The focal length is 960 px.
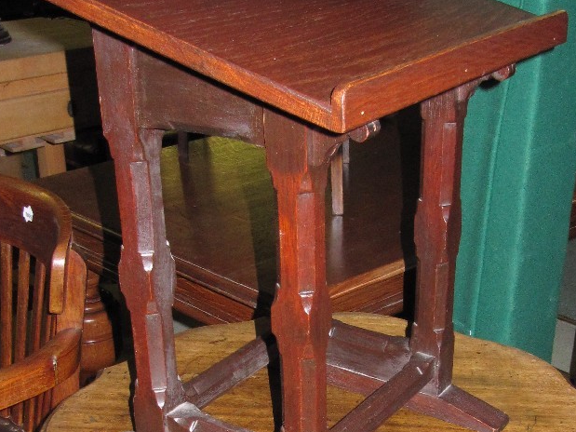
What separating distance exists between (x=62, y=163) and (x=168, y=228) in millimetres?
1293

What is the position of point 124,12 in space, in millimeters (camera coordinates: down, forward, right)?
(-204, 966, -164)

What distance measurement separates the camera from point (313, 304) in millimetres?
1061

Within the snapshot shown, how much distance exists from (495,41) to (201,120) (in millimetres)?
333

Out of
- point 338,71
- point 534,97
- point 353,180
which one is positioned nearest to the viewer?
point 338,71

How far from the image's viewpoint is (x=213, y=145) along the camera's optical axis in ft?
9.63

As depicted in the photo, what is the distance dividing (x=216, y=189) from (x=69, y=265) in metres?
1.00

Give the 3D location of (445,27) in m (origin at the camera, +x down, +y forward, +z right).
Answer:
(-0.21, 1.08, 0.17)

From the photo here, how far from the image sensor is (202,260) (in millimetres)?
2079

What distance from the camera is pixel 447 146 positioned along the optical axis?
131 centimetres

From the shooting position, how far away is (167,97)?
3.64ft

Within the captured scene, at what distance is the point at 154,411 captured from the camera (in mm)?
1281

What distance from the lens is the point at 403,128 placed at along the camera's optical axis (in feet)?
9.95

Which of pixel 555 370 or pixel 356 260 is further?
pixel 356 260

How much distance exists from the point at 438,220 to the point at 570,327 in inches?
86.4

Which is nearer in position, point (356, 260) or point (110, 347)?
point (356, 260)

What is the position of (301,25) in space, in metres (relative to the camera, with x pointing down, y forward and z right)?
(-0.20, 1.02, 0.01)

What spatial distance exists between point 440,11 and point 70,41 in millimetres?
2438

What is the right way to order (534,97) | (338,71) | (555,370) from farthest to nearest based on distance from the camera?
(534,97) → (555,370) → (338,71)

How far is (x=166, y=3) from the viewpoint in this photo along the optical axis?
1.01m

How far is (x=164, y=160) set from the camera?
2.84 metres

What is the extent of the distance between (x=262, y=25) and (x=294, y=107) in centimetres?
17
